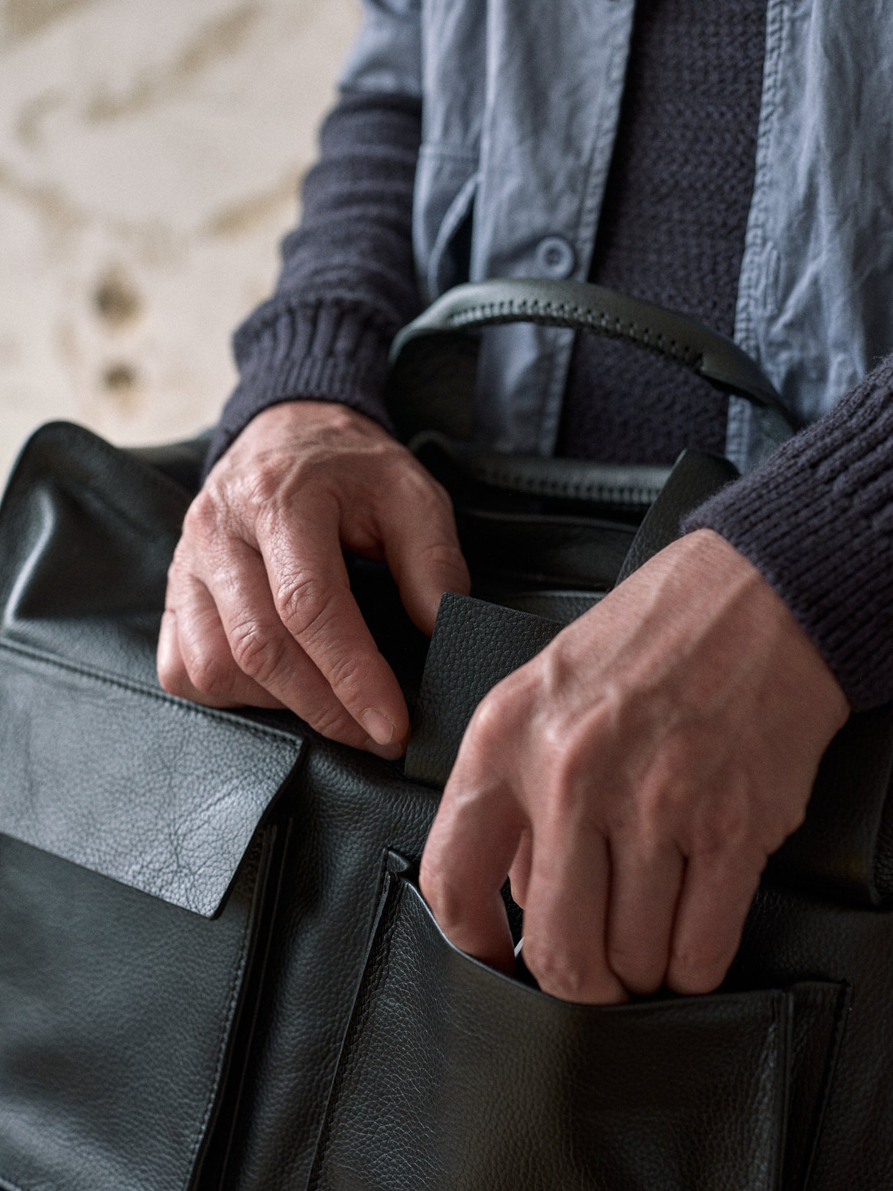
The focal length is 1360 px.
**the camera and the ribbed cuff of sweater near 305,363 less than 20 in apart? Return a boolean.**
false

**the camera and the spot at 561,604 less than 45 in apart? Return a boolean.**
true

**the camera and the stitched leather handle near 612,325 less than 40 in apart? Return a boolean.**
true

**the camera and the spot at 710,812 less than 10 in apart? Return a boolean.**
false

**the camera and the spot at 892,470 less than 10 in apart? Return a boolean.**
false

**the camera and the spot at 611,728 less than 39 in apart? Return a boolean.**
true

